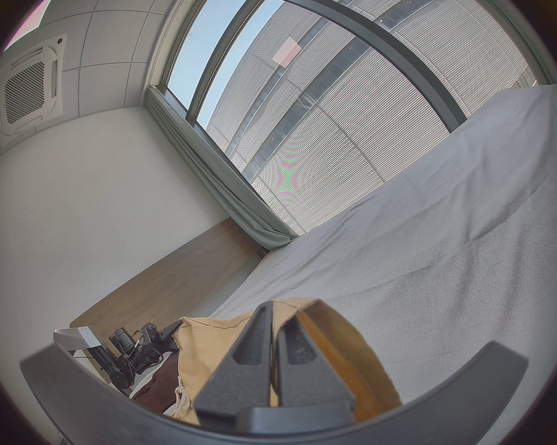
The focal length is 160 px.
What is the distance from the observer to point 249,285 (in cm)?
86.9

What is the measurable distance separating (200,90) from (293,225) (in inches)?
60.36

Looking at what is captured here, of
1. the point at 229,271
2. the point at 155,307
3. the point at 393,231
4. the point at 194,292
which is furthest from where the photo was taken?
the point at 229,271

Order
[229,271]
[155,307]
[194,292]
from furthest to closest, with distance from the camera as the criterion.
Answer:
[229,271] → [194,292] → [155,307]

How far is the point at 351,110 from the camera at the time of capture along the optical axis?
0.749 metres

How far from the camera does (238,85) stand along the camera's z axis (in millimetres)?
991

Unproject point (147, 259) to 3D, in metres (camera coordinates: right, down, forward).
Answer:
(-0.854, 0.243, 0.831)

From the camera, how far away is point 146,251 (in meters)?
0.848

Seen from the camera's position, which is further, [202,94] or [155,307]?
[202,94]

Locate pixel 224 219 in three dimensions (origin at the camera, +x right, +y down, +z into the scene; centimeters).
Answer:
(-46.3, -2.4, 131.1)

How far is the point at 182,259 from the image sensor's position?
0.954 metres

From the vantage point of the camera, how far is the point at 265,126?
1056 mm

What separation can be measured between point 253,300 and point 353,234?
1.551ft

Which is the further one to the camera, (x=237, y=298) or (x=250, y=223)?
(x=250, y=223)

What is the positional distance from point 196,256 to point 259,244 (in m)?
0.492

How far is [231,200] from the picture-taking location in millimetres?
1216

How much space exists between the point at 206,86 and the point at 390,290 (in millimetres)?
1838

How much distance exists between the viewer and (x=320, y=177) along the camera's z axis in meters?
1.035

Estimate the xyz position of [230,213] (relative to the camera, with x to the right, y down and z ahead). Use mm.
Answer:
(-389, -70, 1243)

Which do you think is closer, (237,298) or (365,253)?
(365,253)

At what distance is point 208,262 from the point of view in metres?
1.045

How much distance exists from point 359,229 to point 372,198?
0.253 m

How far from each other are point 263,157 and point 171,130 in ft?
3.403
